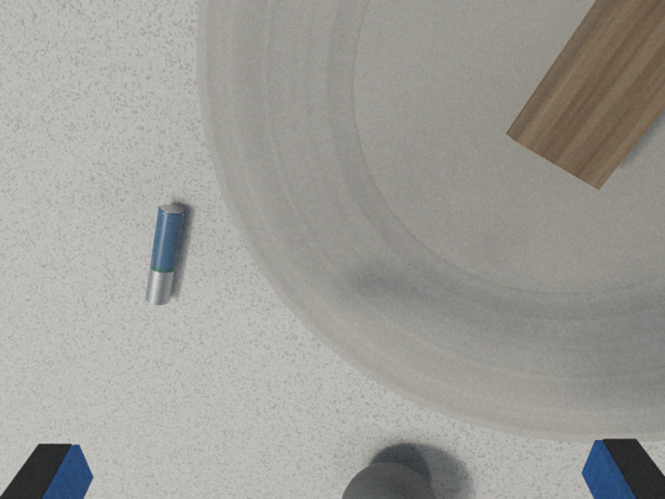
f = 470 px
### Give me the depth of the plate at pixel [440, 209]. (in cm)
The plate sits about 17.2 cm away.

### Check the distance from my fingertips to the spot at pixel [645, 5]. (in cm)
13.0 cm from the fingertips.

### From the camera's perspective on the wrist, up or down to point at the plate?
Looks like up.

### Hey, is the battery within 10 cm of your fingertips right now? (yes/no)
no

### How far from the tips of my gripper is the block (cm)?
That's about 11.2 cm.

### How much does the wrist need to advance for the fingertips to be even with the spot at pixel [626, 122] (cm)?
5.8 cm forward.

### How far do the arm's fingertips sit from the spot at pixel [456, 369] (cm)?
8.8 cm.

